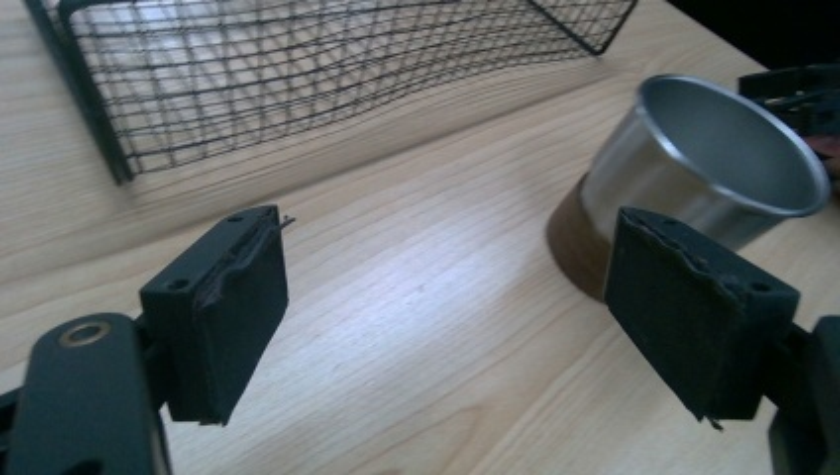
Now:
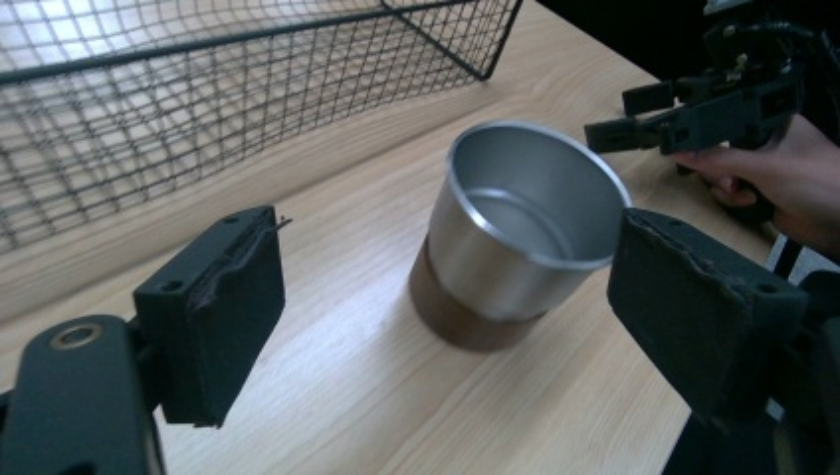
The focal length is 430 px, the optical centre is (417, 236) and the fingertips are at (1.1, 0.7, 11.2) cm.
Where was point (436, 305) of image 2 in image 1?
[585, 254]
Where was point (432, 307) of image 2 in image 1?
[580, 256]
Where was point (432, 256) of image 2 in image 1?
[588, 202]
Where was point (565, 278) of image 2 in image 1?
[748, 221]
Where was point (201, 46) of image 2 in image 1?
out of view
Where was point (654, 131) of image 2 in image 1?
[791, 112]
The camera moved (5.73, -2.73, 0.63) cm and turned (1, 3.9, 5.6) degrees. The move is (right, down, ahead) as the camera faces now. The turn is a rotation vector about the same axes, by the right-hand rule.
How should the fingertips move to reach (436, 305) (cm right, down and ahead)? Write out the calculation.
In image 1: (585, 254)
Lens distortion: small
With the camera's turn undone = (585, 254) rotated by (-1, -3.9, -5.6) degrees = (553, 246)
Shift in x = 553 − 436 = 117 px
Pixels from centre = 553 − 417 = 136 px
Depth = (focal length × move right − pixels from centre × move ahead) ÷ shift = (430 × 5.73 − 136 × 0.63) ÷ 117 = (2463.9 − 85.68) ÷ 117 = 2378.22 ÷ 117 = 20.3 cm
Right of the camera = (x − centre x) × depth ÷ focal length = (436 − 417) × 20.3 ÷ 430 = 0.9 cm
Down from the camera = (y − centre y) × depth ÷ focal length = (305 − 236) × 20.3 ÷ 430 = 3.3 cm
From the fingertips = (right, down, depth) − fingertips = (0.9, 3.3, 20.3) − (1.1, 0.7, 11.2) = (-0.2, 2.6, 9.1) cm
Between the fingers? no
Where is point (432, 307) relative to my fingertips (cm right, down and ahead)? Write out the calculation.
In image 1: (580, 256)
Lens distortion: small
With the camera's turn undone = (580, 256) rotated by (-1, -3.9, -5.6) degrees = (549, 249)
Shift in x = 549 − 432 = 117 px
Pixels from centre = 549 − 417 = 132 px
Depth = (focal length × move right − pixels from centre × move ahead) ÷ shift = (430 × 5.73 − 132 × 0.63) ÷ 117 = (2463.9 − 83.16) ÷ 117 = 2380.74 ÷ 117 = 20.3 cm
Right of the camera = (x − centre x) × depth ÷ focal length = (432 − 417) × 20.3 ÷ 430 = 0.7 cm
Down from the camera = (y − centre y) × depth ÷ focal length = (307 − 236) × 20.3 ÷ 430 = 3.4 cm
From the fingertips = (right, down, depth) − fingertips = (0.7, 3.4, 20.3) − (1.1, 0.7, 11.2) = (-0.4, 2.7, 9.1) cm
Between the fingers? no
